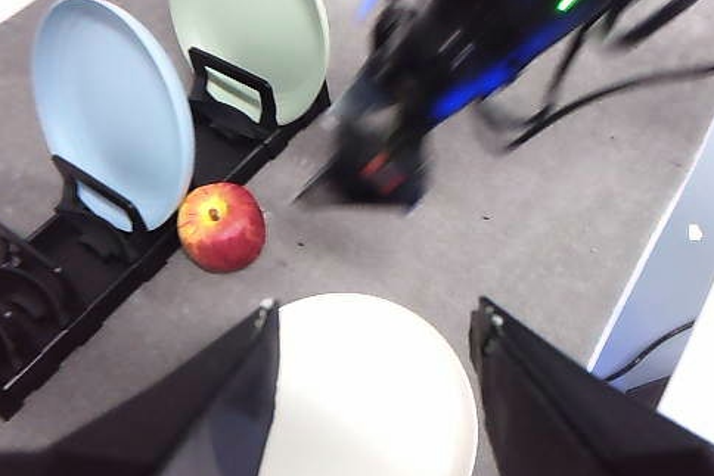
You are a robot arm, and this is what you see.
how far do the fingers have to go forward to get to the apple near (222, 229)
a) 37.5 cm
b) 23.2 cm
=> a
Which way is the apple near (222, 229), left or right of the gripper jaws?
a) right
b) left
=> b
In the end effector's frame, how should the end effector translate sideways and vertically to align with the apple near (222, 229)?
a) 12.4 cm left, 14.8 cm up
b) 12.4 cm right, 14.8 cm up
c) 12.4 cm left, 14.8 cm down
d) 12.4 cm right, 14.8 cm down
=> c
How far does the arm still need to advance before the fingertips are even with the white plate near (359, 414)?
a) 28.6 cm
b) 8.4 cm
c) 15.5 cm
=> a
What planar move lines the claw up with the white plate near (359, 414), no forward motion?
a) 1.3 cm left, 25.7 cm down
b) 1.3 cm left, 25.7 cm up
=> a
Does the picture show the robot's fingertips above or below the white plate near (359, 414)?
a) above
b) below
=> a
